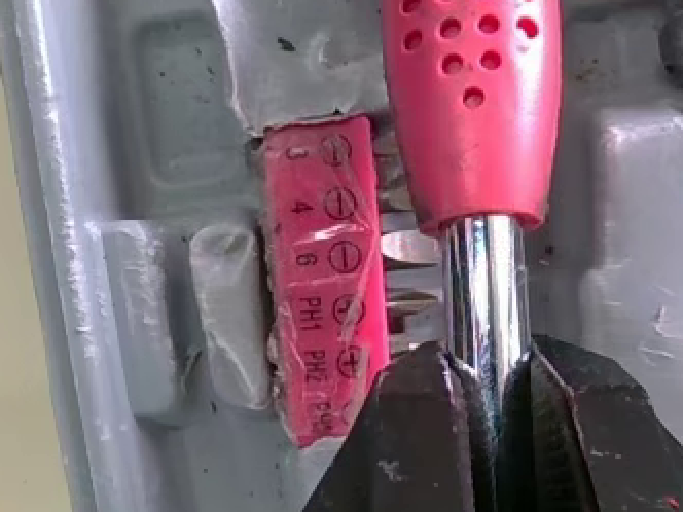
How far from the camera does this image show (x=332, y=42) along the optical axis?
4.71 inches

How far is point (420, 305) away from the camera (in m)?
0.121

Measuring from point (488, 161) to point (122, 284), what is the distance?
0.061m

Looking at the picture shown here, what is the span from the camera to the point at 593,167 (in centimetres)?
11.7

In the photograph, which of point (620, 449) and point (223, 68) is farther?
point (223, 68)

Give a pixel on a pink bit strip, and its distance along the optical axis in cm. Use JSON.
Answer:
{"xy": [317, 305], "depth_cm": 11.9}

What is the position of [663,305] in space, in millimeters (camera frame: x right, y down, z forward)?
(46, 7, 111)

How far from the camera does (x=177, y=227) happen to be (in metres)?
0.129

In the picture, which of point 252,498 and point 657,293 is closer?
point 657,293

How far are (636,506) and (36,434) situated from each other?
12.0 cm

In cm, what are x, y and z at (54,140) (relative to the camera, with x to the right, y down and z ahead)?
(-4.1, -1.7, 12.4)

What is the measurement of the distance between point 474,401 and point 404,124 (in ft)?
0.114

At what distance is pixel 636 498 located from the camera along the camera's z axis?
61 millimetres

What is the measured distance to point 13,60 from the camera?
125 millimetres

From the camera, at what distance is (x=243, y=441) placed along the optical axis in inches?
5.11

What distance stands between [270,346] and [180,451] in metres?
0.025

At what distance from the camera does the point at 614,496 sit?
0.062 m
